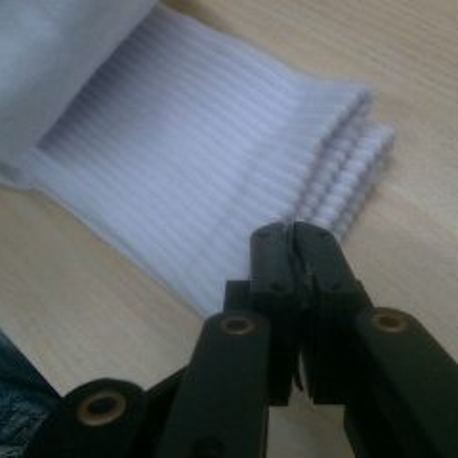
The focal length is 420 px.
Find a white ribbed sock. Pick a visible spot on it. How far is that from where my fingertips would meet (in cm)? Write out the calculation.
Where the fingertips would meet: at (282, 253), depth ≈ 11.2 cm
White ribbed sock: at (207, 145), depth ≈ 11.5 cm
Ahead = object depth - fingertip depth = 11.5 - 11.2 = 0.3 cm
Right of the fingertips ≈ -2.1 cm
Down from the fingertips ≈ -3.0 cm
Straight-line distance = sqrt(ahead^2 + right^2 + down^2) = sqrt(0.3^2 + (-2.1)^2 + (-3.0)^2) = 3.7 cm
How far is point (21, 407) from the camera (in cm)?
19.2
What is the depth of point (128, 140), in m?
0.127
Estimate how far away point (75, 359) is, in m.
0.133
